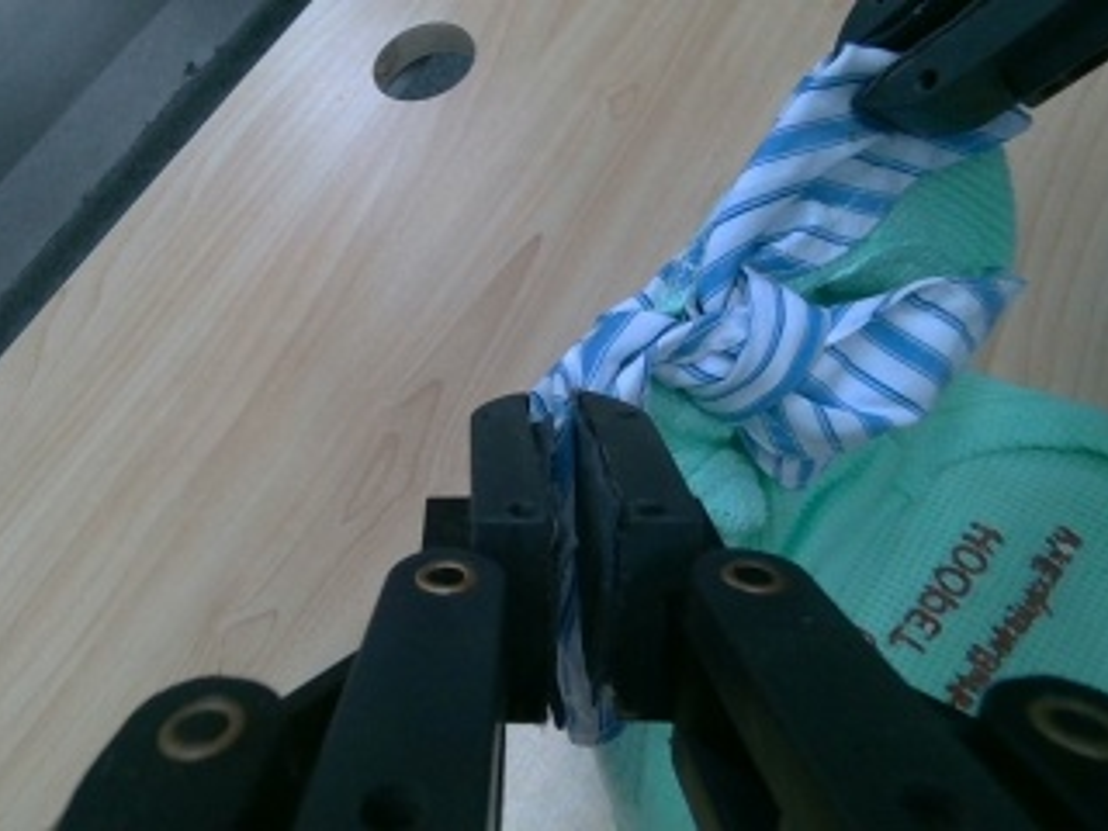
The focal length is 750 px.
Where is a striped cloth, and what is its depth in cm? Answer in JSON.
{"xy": [808, 372], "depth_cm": 10.7}
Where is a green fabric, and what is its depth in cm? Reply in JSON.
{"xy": [995, 534], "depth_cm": 20.5}
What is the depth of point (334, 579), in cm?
25.4
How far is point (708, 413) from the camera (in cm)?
11.2
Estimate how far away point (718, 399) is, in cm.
10.8
